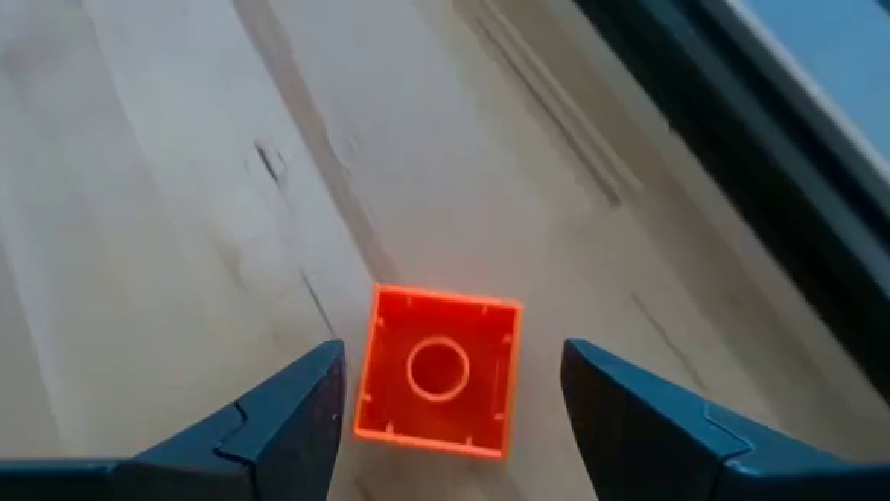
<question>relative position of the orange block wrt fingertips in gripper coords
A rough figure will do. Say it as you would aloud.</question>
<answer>left by one centimetre / down by zero centimetres / back by one centimetre</answer>
